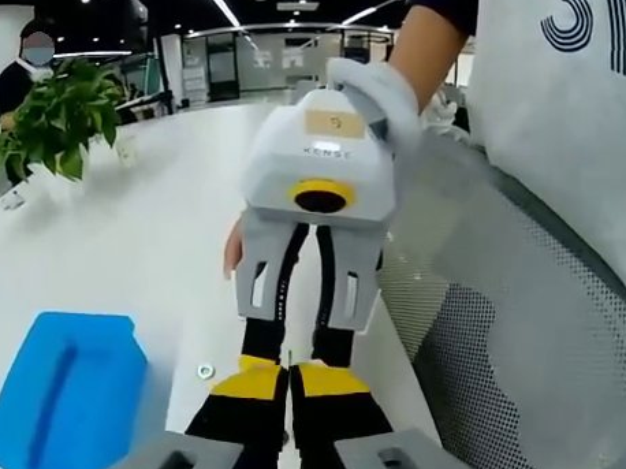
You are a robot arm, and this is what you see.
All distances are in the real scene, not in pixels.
[INFO] the point at (x=461, y=285) to the point at (x=213, y=14) dist: 6.0 metres
[INFO] the point at (x=233, y=100) to the point at (x=338, y=40) dist: 2.6 metres
[INFO] the point at (x=94, y=178) to the point at (x=146, y=398) dist: 0.7 metres
[INFO] camera range to the point at (x=461, y=285): 0.3 metres
[INFO] depth gap the point at (x=338, y=40) vs the point at (x=189, y=7): 1.4 metres
[INFO] camera-to-point at (x=94, y=178) distance: 0.6 metres
[INFO] further back: the point at (x=146, y=398) or the point at (x=213, y=14): the point at (x=213, y=14)
[INFO] the point at (x=233, y=100) range from camera: 5.2 metres
